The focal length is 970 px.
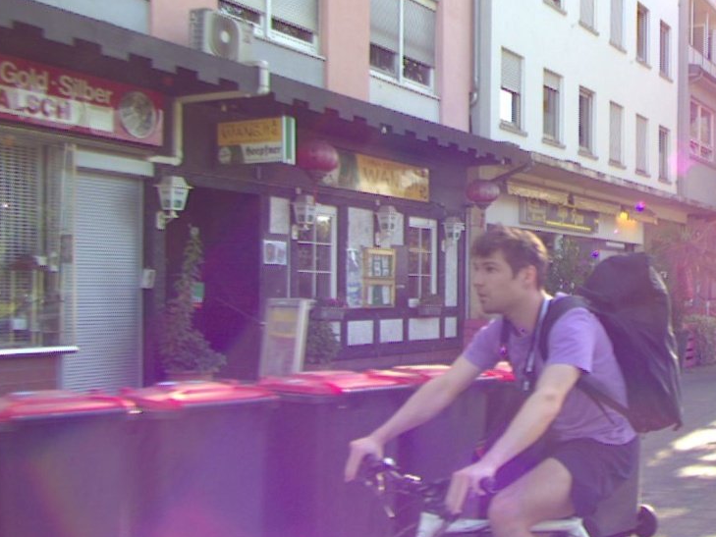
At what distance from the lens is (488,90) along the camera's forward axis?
18.3 metres

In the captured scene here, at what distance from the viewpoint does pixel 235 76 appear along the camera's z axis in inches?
441

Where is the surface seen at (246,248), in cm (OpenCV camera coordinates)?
(-143, -25, 1361)

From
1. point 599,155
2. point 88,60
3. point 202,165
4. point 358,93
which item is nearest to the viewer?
point 88,60

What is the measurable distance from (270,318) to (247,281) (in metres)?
7.26

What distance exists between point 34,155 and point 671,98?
2099cm

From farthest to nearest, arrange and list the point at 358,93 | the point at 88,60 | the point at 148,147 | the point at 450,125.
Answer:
the point at 450,125 → the point at 358,93 → the point at 148,147 → the point at 88,60

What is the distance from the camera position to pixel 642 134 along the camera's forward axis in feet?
85.4

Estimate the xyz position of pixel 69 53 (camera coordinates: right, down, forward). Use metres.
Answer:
(-2.79, -2.05, 10.46)

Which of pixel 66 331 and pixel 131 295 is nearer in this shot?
pixel 66 331

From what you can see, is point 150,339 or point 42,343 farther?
point 150,339

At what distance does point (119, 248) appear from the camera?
1178 centimetres

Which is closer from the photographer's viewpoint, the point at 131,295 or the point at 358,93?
the point at 131,295

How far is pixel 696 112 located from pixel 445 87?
18.7 metres

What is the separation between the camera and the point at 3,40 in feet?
33.2

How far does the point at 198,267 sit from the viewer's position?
14.0 meters

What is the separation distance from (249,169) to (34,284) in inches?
128

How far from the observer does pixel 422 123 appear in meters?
14.1

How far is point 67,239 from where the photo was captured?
11068 mm

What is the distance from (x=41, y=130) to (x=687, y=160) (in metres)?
22.1

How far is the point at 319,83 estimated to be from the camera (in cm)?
1456

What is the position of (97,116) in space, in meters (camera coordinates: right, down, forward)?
(-2.71, -1.57, 11.19)

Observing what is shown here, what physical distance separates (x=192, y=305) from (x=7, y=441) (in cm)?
805
